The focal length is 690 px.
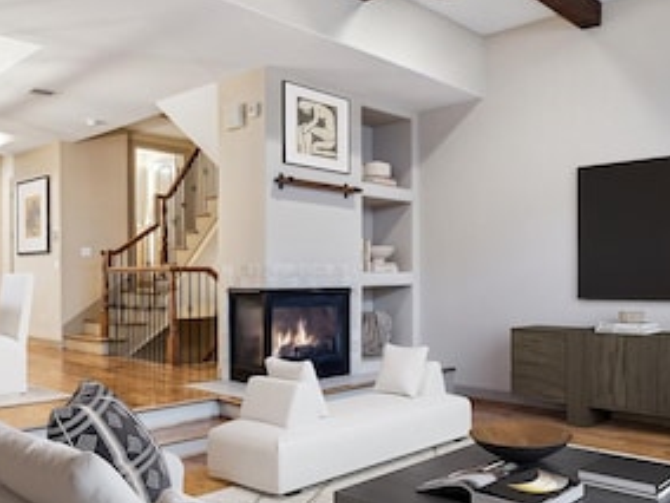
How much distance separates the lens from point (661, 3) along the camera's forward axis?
17.0 feet

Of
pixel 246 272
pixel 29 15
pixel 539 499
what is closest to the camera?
pixel 539 499

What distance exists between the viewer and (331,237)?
6.19 m

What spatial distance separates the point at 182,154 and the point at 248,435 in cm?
669

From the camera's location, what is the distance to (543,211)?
19.4ft

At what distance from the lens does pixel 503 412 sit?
5.71 meters

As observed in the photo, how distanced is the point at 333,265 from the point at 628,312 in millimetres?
2570

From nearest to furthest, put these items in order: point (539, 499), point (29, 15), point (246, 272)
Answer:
point (539, 499), point (29, 15), point (246, 272)

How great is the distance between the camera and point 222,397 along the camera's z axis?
5121 millimetres

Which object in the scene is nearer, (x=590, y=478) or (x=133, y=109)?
(x=590, y=478)

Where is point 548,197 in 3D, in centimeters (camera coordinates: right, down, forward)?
(190, -47, 589)

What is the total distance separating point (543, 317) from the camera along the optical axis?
5.88 meters

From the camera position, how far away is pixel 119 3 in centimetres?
456

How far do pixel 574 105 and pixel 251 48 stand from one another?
2.70 metres

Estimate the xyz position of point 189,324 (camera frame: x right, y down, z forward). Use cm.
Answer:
(-148, 79, 745)

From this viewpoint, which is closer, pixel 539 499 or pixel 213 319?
pixel 539 499

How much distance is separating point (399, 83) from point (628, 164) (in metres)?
2.08

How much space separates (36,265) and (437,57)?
230 inches

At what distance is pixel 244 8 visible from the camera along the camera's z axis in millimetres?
4518

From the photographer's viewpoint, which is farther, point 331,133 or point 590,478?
point 331,133

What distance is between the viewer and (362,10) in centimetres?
527

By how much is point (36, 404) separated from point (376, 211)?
3.77m

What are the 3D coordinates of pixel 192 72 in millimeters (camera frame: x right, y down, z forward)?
(-1137, -1466, 5988)
